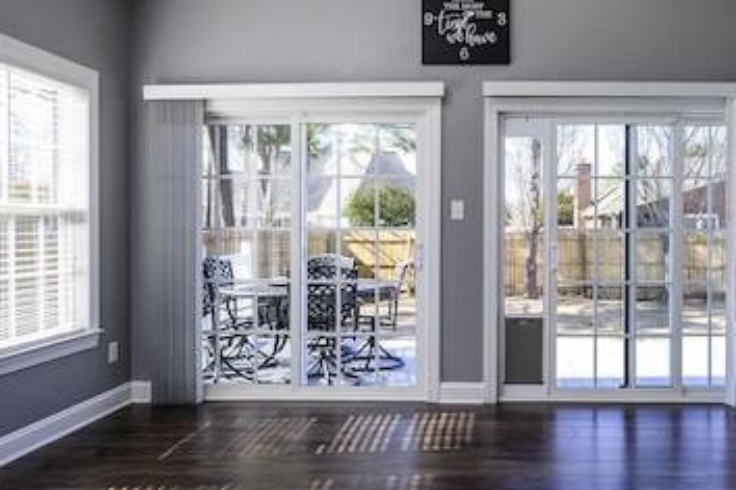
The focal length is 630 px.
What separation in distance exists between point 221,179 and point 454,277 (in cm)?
176

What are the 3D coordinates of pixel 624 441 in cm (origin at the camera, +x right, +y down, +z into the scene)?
(145, 111, 339)

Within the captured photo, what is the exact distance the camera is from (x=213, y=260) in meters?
4.66

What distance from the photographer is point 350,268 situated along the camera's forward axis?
4.48 m

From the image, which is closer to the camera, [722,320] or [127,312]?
[722,320]

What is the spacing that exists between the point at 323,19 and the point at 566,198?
2053mm

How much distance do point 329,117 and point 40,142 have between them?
167cm

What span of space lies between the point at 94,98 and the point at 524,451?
3.40 metres

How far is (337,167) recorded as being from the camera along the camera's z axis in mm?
4475

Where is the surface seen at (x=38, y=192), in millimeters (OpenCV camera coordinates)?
(-1816, -303, 3933)

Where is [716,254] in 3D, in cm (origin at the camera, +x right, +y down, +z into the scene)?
(238, 7, 399)

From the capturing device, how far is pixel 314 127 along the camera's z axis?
14.7 ft

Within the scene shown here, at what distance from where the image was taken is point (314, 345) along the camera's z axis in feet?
14.9

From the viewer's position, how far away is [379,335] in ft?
14.6

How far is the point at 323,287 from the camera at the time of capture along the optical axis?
4.53 m

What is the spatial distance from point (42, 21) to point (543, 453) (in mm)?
3661

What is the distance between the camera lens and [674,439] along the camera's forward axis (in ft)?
11.1

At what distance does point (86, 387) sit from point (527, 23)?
366cm

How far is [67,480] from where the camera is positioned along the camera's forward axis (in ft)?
11.0
